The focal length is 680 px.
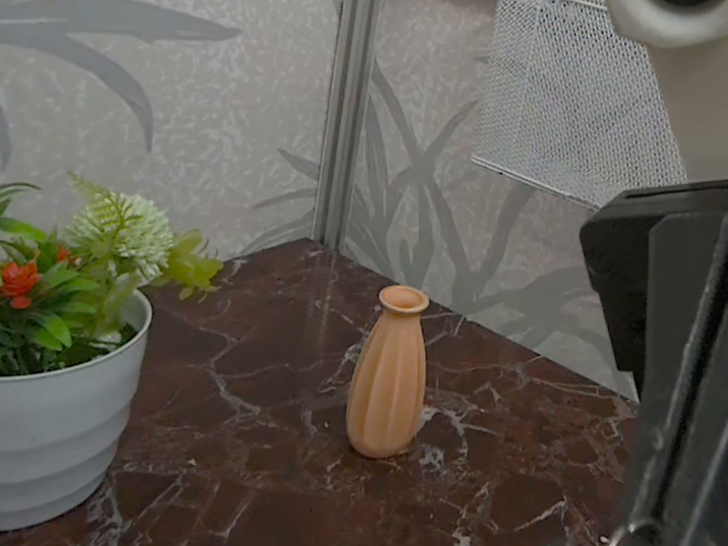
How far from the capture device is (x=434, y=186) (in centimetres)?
89.5

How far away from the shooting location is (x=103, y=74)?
0.73 meters

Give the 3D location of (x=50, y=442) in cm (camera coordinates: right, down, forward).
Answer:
(-17.2, 9.0, 50.4)

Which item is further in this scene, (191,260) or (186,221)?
(186,221)

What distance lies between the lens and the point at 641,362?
18.3 centimetres

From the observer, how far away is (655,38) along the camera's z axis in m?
0.13

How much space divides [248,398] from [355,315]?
0.17 meters

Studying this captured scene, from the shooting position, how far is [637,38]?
134 millimetres

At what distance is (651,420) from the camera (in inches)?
4.57

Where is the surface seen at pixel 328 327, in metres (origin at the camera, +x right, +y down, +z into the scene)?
(-0.028, 0.052, 0.783)

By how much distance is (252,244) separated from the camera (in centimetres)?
93.8

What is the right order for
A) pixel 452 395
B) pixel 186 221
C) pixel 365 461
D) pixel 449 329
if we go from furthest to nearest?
pixel 186 221 > pixel 449 329 > pixel 452 395 > pixel 365 461

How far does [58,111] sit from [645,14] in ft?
2.21

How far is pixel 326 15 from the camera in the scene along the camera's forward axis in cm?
88.1

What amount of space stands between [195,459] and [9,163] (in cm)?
30.0

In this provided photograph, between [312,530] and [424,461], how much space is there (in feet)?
0.36

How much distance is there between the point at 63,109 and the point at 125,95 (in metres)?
0.05

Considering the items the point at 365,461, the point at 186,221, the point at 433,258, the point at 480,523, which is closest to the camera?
the point at 480,523

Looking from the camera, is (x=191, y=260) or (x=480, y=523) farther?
(x=191, y=260)

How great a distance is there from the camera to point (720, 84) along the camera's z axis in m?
0.14

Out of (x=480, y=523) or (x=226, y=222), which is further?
(x=226, y=222)

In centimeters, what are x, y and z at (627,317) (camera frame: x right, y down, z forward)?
(7.0, 1.2, 17.7)

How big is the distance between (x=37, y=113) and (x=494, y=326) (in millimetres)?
504
